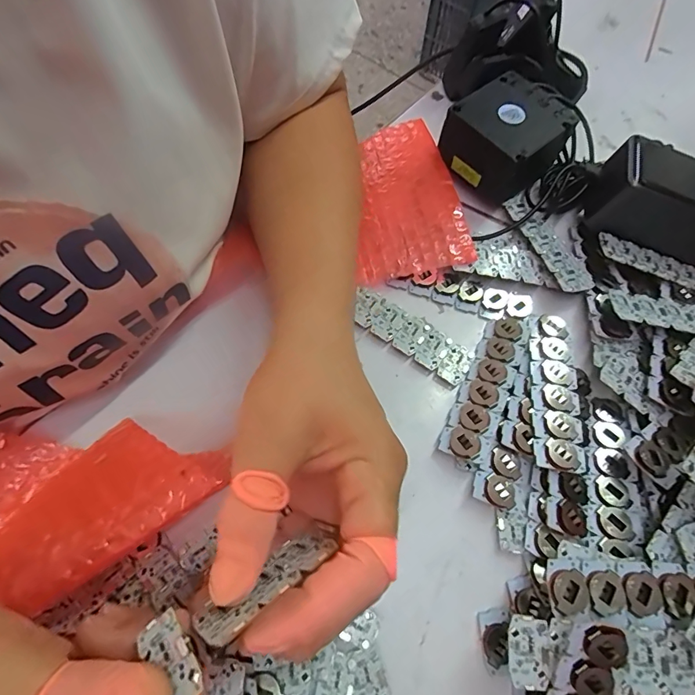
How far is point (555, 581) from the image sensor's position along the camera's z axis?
209 mm

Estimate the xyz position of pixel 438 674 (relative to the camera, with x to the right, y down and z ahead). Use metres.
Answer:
(0.048, 0.174, 0.226)

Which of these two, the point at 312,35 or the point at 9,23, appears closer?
the point at 9,23

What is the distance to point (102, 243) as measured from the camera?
7.36 inches

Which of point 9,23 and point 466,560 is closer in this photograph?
point 9,23

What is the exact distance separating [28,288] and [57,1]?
0.105 meters

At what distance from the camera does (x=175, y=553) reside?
0.237 m

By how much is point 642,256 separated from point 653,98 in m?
0.236

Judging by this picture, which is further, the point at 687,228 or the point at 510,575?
the point at 687,228

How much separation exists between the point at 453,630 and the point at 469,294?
212mm

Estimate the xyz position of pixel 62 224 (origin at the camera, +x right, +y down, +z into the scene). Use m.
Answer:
(-0.118, -0.051, 0.177)

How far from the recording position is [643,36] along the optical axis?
17.72 inches

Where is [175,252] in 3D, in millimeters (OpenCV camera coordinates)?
(-89, -50, 220)

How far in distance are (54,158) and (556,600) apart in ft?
0.963

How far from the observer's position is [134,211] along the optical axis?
0.190m

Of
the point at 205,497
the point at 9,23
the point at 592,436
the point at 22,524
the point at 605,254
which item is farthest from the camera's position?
the point at 605,254

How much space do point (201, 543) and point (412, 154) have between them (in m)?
0.317

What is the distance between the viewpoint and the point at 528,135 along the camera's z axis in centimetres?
30.8

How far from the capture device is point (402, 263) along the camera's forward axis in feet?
1.013

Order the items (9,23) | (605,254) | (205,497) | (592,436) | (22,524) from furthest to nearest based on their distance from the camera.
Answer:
(605,254) → (592,436) → (22,524) → (205,497) → (9,23)

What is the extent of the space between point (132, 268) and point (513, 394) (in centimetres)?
23.3

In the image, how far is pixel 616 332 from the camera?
0.286 m

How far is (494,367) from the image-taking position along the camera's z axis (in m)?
0.284
